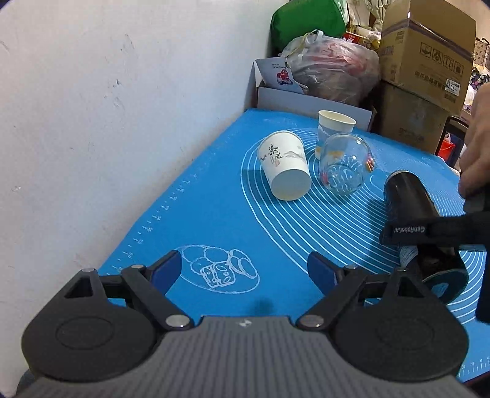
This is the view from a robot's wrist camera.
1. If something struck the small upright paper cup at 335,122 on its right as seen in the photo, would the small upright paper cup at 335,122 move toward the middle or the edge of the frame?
the middle
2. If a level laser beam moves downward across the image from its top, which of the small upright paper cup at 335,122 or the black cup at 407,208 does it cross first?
the small upright paper cup
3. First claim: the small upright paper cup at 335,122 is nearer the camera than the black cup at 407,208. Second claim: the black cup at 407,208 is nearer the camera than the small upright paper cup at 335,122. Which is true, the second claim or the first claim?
the second claim
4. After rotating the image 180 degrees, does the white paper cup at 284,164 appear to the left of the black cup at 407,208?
no
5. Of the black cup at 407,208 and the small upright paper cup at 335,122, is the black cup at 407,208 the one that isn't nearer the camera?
no
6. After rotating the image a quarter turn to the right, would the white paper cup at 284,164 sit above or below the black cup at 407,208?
above
